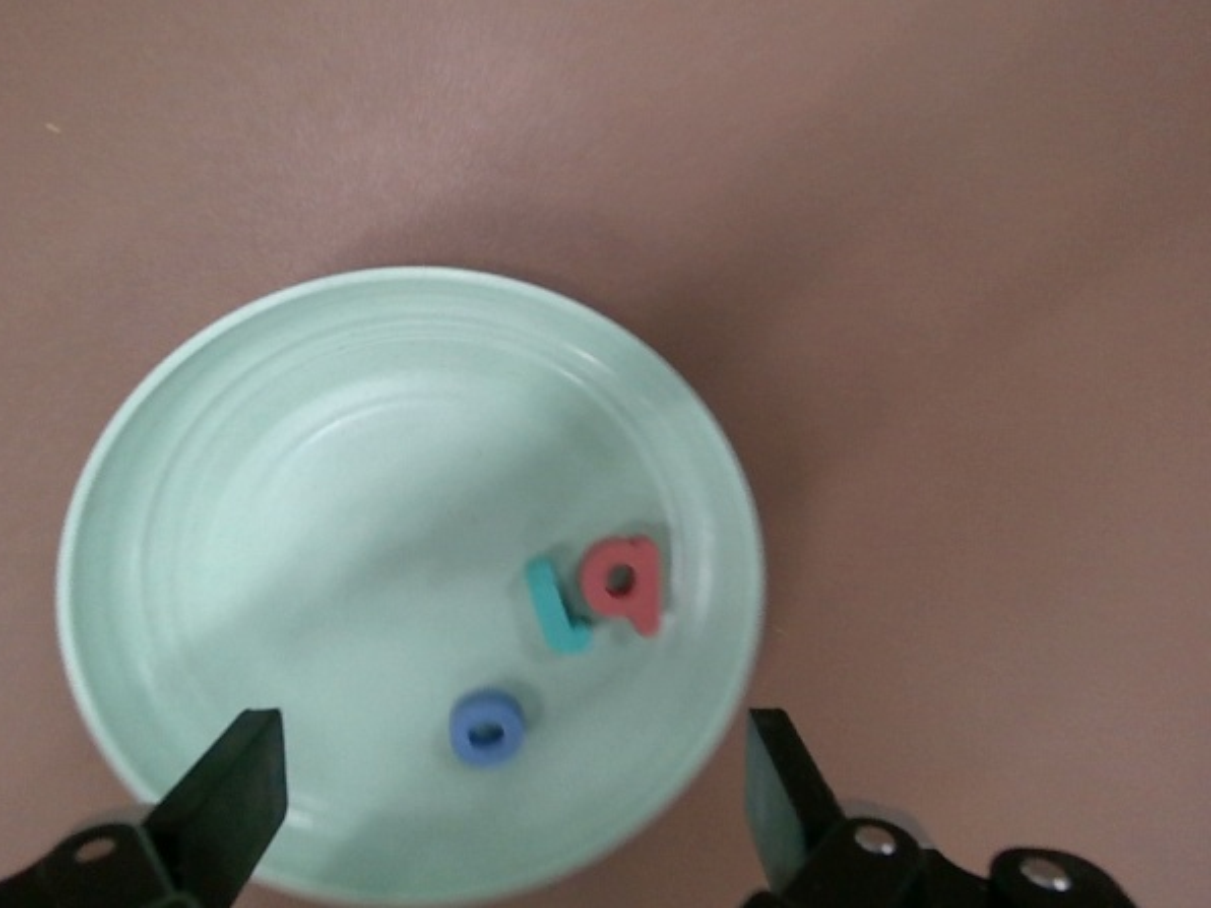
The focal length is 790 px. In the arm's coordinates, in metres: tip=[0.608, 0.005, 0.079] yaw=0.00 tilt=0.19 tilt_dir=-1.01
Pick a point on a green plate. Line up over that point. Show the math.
Green plate: pixel (317, 523)
Spot straight below the gripper: (505, 562)
Error right in the picture ≈ -0.056 m
Error up in the picture ≈ 0.017 m
Picture right, in the arm's axes = (cos(yaw), sin(yaw)) = (cos(0.00), sin(0.00)) = (1.000, 0.000)
Picture up, in the arm's axes = (-sin(yaw), cos(yaw)) = (0.000, 1.000)
Move = error right × picture right + error up × picture up = -0.056 × (1.000, 0.000) + 0.017 × (0.000, 1.000) = (-0.056, 0.017) m
Goal = tip + move = (0.608, 0.005) + (-0.056, 0.017) = (0.552, 0.022) m
Length of the move = √((-0.056)² + 0.017²) = 0.059 m
Already lined up (within 0.02 m)? 0.059 ≥ 0.02, so no
